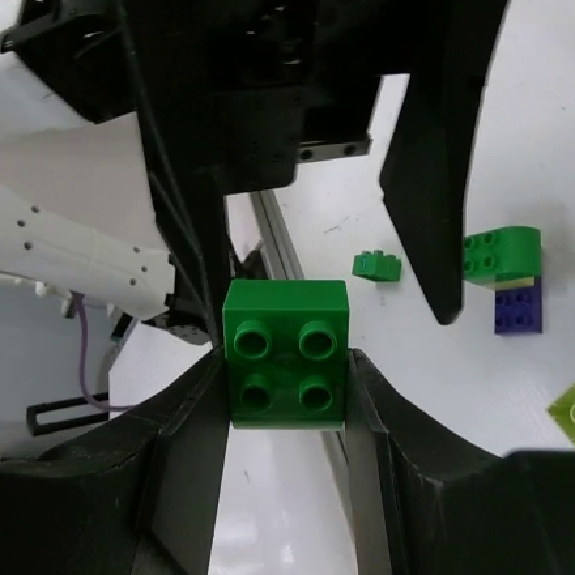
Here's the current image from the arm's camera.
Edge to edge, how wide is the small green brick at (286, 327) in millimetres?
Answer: 31 mm
